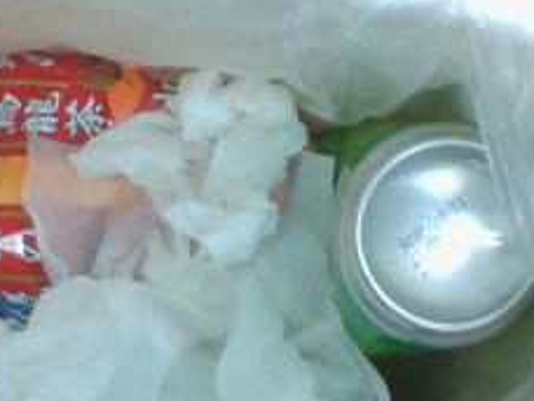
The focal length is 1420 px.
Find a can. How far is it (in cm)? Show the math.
Position in the image: (429, 261)
Edge pixels: (415, 125), (440, 348)
Span in pixels = sqrt((440 - 415)**2 + (348 - 125)**2) = 224 px
Physical span ~ 5.6 cm
Depth = focal length * physical span / span in pixels = 1420 * 5.6 / 224 = 35.5 cm
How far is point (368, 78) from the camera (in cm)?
34.1
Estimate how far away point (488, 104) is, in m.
0.319
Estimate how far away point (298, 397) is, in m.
0.387
